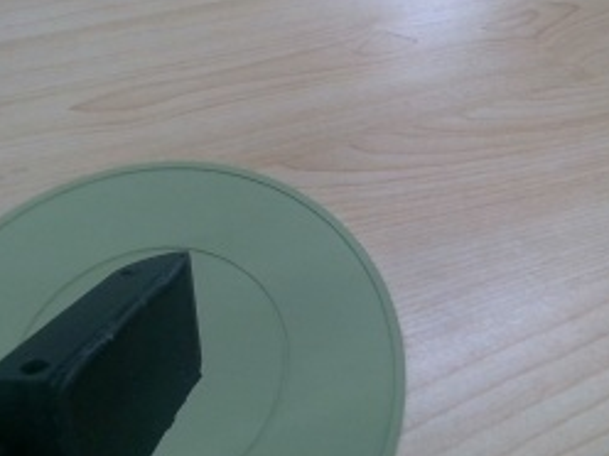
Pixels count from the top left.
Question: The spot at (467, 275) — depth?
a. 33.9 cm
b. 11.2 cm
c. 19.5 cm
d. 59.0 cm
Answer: c

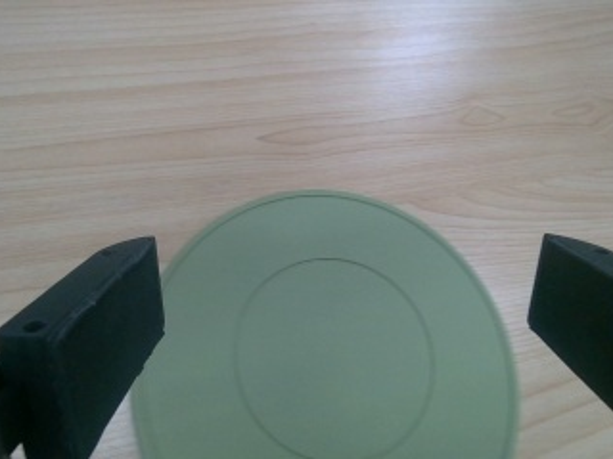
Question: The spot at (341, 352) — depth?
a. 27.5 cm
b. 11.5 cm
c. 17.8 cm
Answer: c

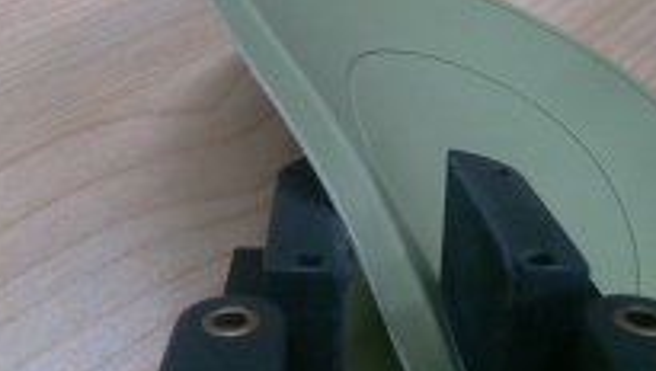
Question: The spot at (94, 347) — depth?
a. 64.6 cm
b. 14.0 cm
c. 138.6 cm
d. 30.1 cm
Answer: b

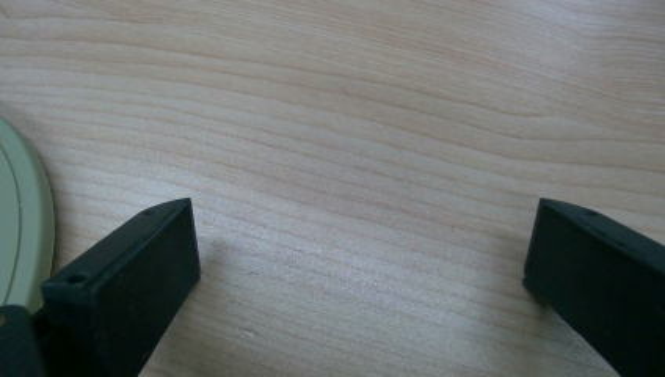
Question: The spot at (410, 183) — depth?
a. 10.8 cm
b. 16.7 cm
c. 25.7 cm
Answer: a

